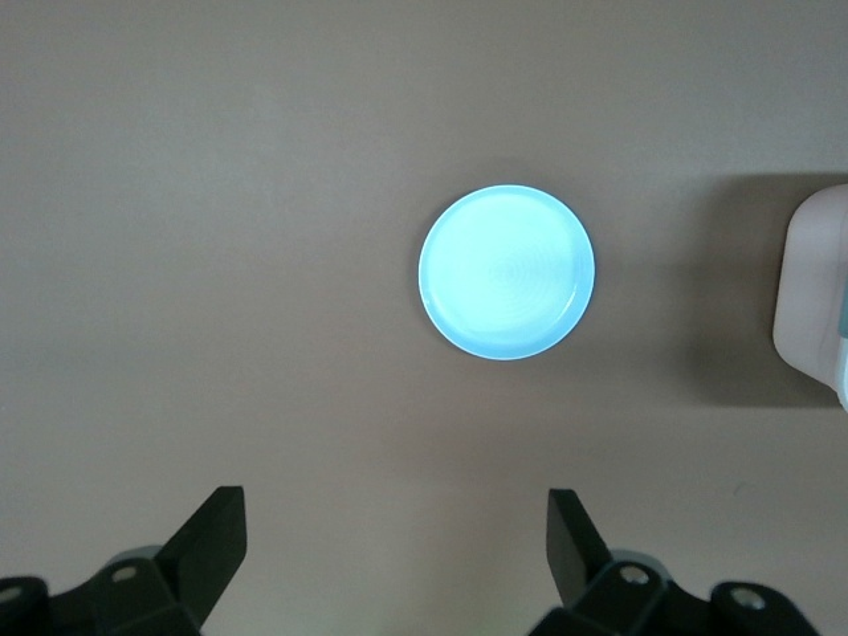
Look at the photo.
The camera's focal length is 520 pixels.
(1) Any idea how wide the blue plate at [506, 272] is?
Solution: Around 0.188 metres
